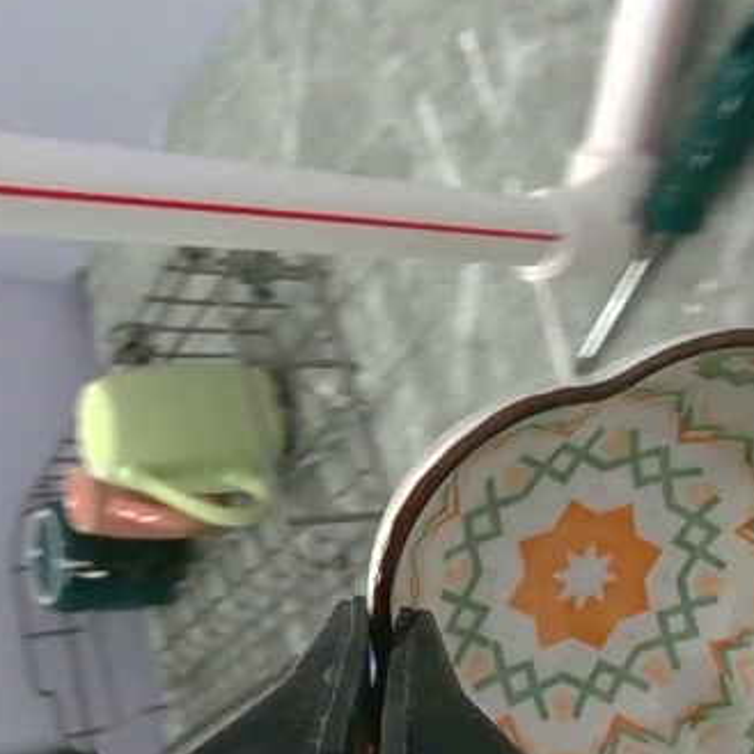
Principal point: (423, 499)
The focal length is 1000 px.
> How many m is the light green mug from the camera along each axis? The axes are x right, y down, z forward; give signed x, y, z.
[-0.140, -0.044, 0.570]
